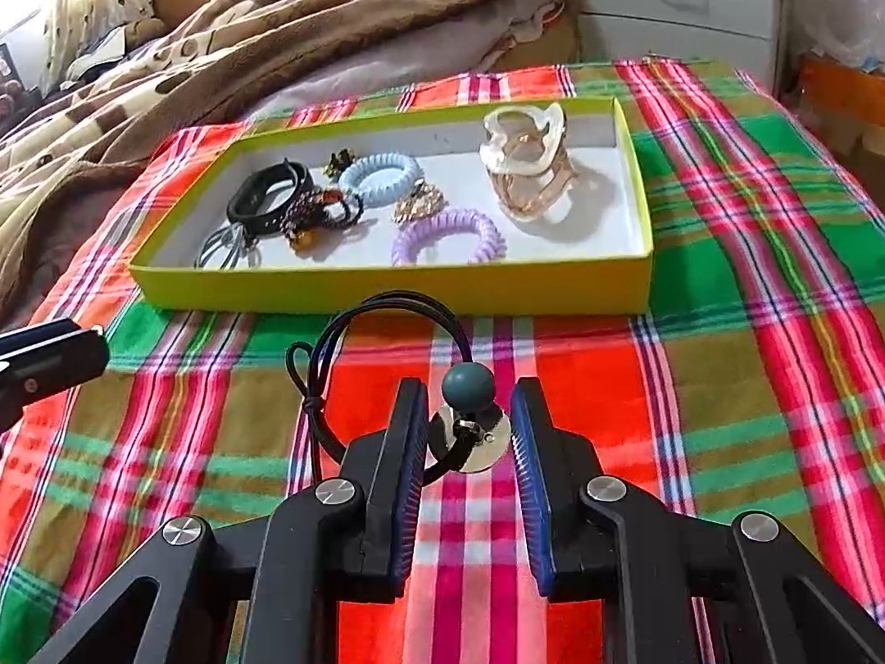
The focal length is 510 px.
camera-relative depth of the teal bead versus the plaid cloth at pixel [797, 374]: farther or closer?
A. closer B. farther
A
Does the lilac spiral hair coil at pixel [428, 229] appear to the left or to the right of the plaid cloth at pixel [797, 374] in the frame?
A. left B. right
A
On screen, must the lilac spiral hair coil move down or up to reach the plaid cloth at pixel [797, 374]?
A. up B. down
B
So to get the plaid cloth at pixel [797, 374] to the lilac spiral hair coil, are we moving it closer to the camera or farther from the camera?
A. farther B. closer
A
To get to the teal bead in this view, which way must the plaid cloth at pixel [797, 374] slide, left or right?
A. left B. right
A
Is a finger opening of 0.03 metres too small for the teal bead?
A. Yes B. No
B
